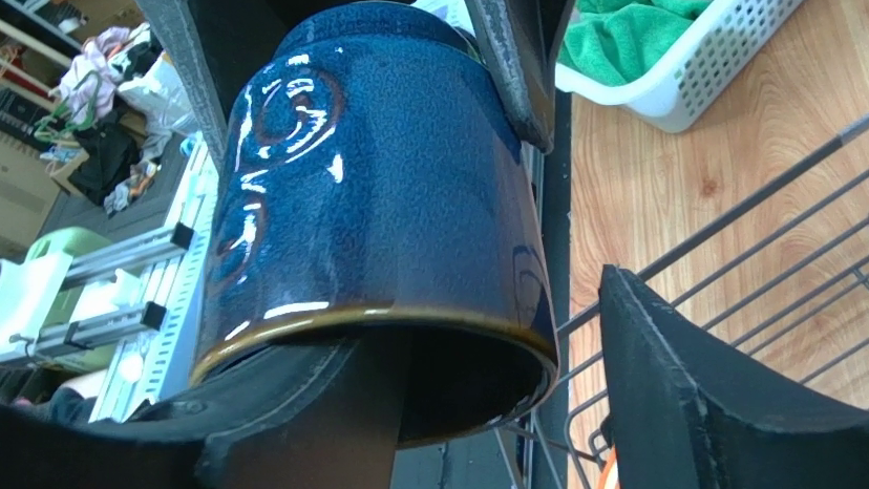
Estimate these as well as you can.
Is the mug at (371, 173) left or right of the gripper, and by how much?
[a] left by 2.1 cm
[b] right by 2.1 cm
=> [a]
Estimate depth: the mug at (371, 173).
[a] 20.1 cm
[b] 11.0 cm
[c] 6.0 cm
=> [b]
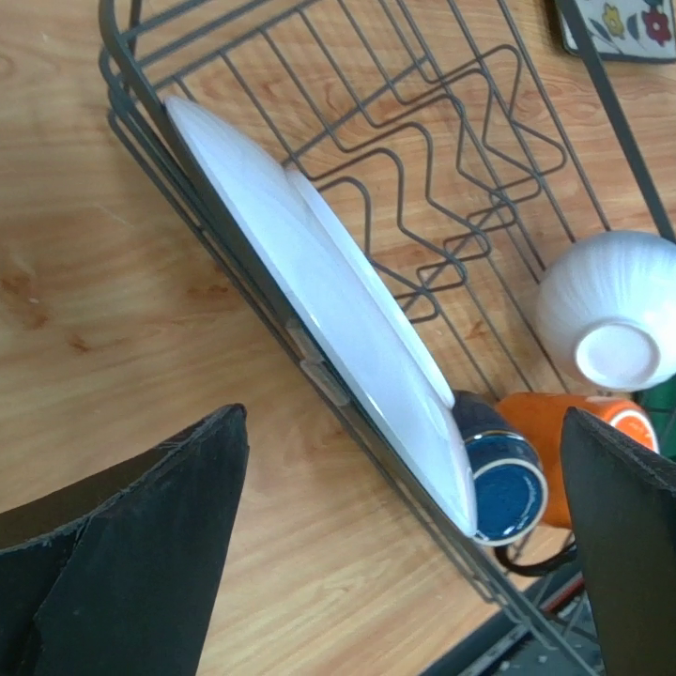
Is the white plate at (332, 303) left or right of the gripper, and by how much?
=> Left by 1.9 cm.
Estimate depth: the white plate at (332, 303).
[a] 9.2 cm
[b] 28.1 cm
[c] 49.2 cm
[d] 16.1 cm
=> [d]
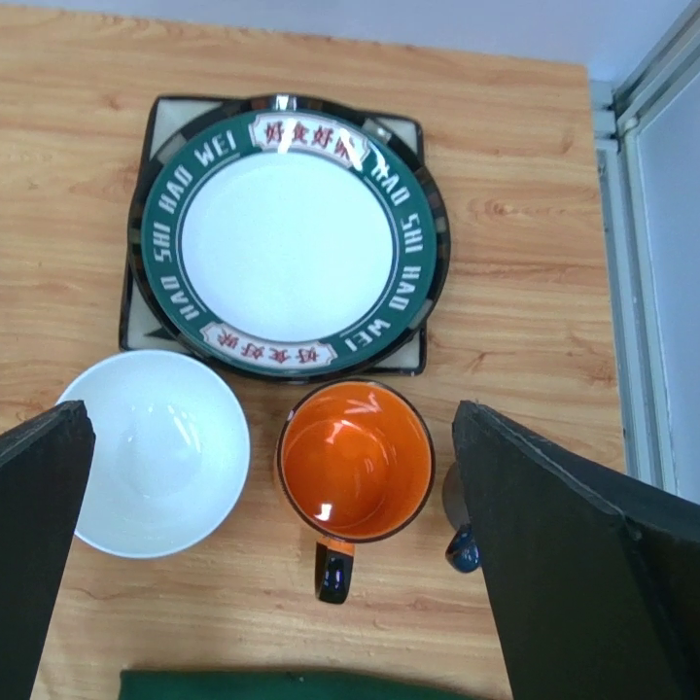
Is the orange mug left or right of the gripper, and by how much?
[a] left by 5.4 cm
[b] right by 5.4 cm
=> [b]
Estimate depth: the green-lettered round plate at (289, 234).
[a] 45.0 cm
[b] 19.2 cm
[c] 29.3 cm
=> [a]
